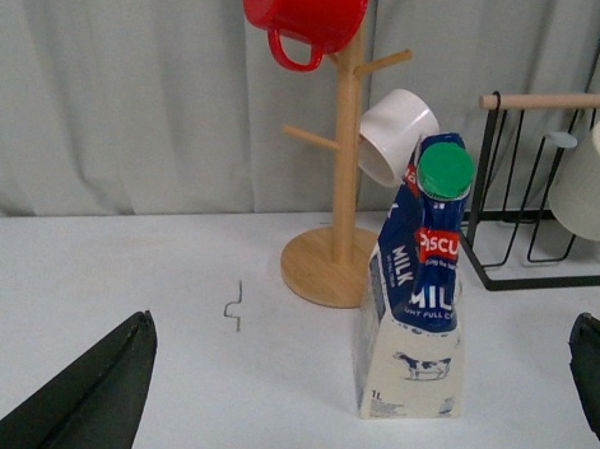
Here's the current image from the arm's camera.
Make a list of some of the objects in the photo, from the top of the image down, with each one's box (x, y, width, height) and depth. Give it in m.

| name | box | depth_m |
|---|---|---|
| white mug | [358, 89, 81, 98] | 0.448 |
| milk carton | [354, 134, 120, 284] | 0.323 |

